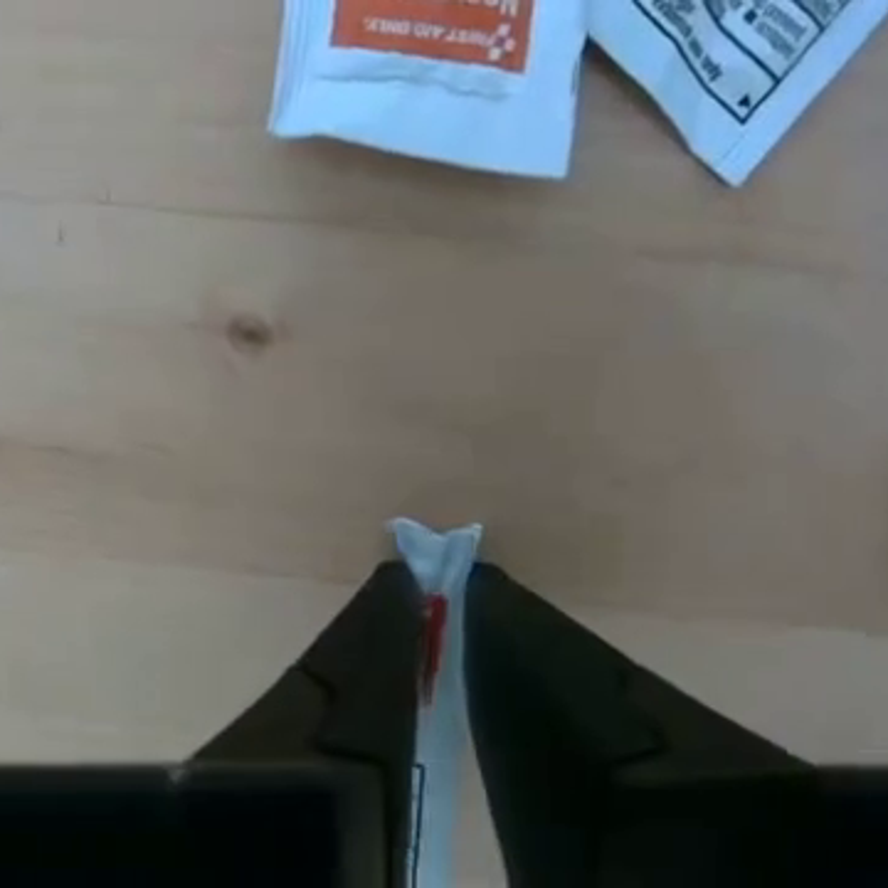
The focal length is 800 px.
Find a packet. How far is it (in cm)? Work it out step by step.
Position in the image: (427, 77)
Endpoints: (279, 52), (575, 91)
Span in pixels = sqrt((575 - 279)^2 + (91 - 52)^2) = 299 px
True span: about 3.0 cm
Depth = focal length * true span / span in pixels = 800 * 3.0 / 299 = 8.0 cm
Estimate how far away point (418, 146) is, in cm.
8.2
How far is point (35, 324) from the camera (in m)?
0.091
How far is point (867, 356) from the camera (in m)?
0.089
